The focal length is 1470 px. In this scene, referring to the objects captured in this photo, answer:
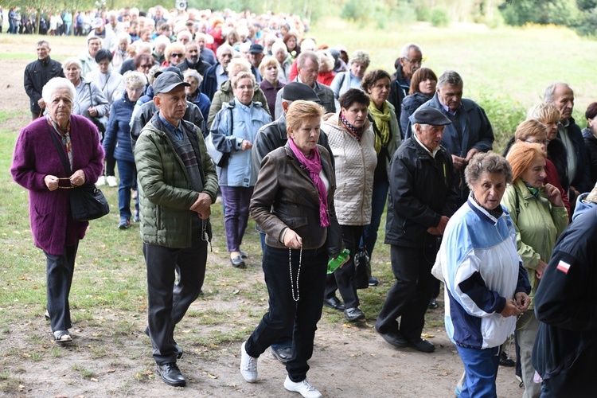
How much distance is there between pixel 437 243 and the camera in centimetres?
1289

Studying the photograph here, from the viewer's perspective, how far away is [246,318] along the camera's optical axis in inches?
562

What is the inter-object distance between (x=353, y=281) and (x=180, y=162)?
152 inches

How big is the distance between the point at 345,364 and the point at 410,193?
1.55 m

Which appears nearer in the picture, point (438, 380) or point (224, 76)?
point (438, 380)

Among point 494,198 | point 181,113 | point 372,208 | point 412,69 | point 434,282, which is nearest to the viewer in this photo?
point 494,198

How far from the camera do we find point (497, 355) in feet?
31.3

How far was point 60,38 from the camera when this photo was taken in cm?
3123

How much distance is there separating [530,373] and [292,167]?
2287mm

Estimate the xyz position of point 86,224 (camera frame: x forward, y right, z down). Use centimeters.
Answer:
(1294, -187, 23)

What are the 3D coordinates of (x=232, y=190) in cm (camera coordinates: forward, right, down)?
(1754, -80, -10)

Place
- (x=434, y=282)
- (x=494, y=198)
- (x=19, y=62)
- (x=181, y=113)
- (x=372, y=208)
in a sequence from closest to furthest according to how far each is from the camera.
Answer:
(x=494, y=198) → (x=181, y=113) → (x=434, y=282) → (x=372, y=208) → (x=19, y=62)

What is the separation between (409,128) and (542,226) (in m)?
5.24

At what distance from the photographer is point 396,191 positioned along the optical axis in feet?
41.3

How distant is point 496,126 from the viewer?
2809cm

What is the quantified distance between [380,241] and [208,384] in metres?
9.61

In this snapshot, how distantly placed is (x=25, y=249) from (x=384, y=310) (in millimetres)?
6261

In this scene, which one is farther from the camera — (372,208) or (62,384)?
(372,208)

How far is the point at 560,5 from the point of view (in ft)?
111

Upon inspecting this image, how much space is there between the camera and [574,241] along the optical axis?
7.37 meters

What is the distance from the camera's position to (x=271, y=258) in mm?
10761

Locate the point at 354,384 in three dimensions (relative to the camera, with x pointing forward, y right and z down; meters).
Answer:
(11.71, 0.45, 1.48)

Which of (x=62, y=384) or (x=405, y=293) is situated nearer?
(x=62, y=384)
